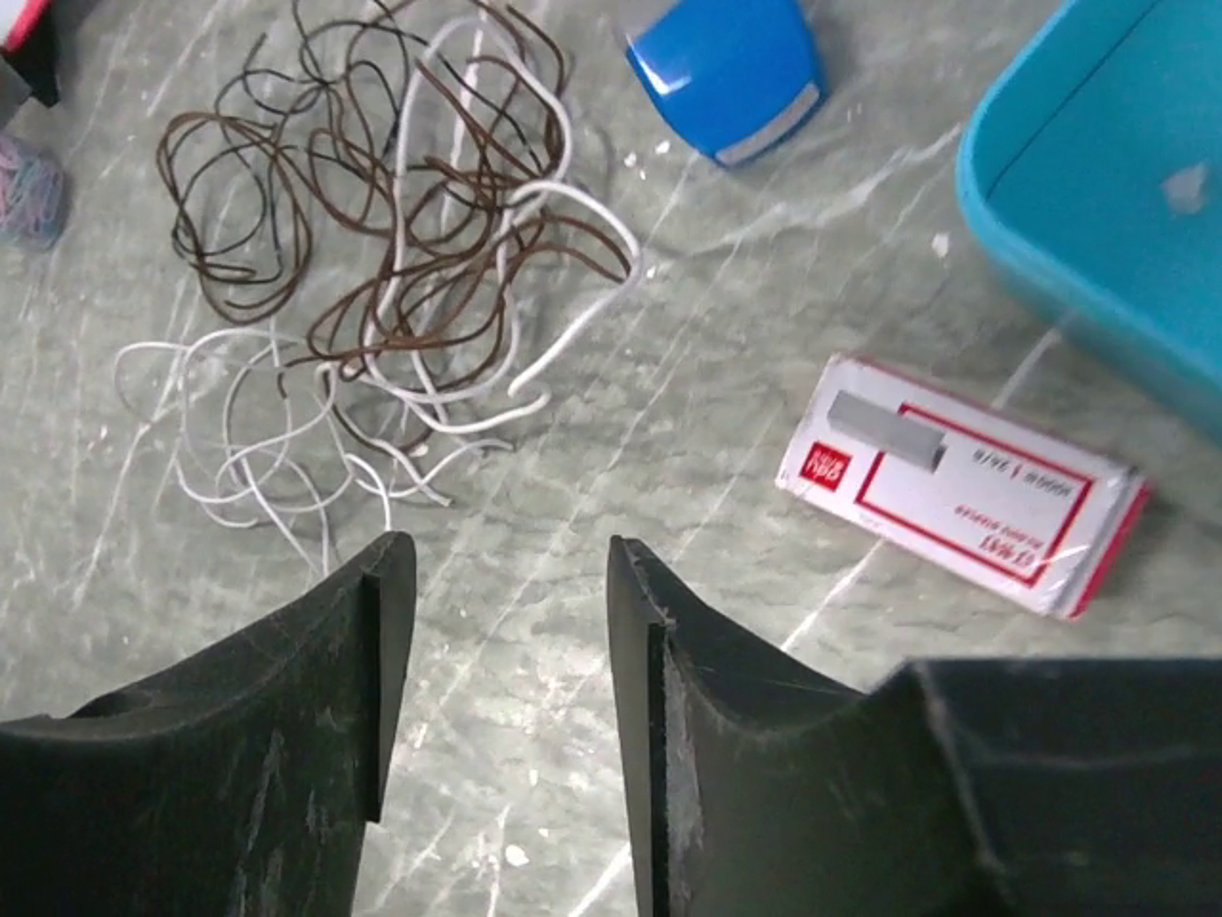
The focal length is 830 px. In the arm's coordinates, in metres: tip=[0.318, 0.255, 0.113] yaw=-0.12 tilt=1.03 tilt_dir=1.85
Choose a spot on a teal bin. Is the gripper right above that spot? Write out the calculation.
Teal bin: pixel (1154, 86)
Spot straight below the gripper: (722, 532)
Error right in the image ~ 0.102 m
Error up in the image ~ 0.101 m
Image right, in the arm's axes = (cos(yaw), sin(yaw)) = (cos(-0.12), sin(-0.12)) = (0.993, -0.120)
Image up, in the arm's axes = (-sin(yaw), cos(yaw)) = (0.120, 0.993)
Move = error right * image right + error up * image up = 0.102 * (0.993, -0.120) + 0.101 * (0.120, 0.993) = (0.113, 0.088) m
Target = tip + move = (0.318, 0.255) + (0.113, 0.088) = (0.431, 0.343) m
Distance to move = sqrt(0.113**2 + 0.088**2) = 0.143 m
Lined up (within 0.02 m)? 0.143 >= 0.02, so no
